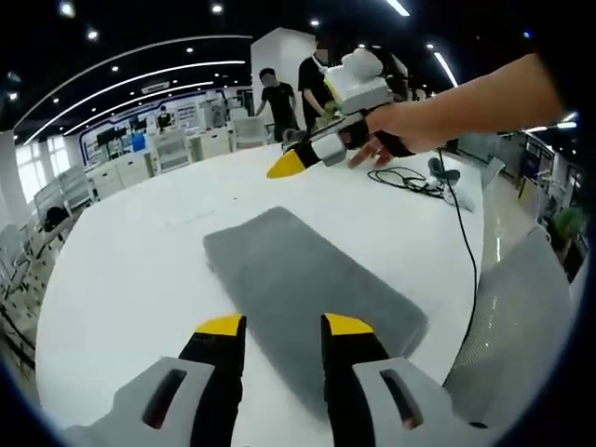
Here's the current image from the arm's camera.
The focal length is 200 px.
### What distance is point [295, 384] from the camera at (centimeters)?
16.1 cm, roughly.

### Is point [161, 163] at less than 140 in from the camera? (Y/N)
Y

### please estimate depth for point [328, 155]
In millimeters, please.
Around 227 mm.

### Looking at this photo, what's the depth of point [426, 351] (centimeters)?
17.1 cm or so.

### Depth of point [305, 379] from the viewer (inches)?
The camera is 6.5 in from point [305, 379].

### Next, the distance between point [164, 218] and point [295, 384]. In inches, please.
About 19.6 in, straight-line.

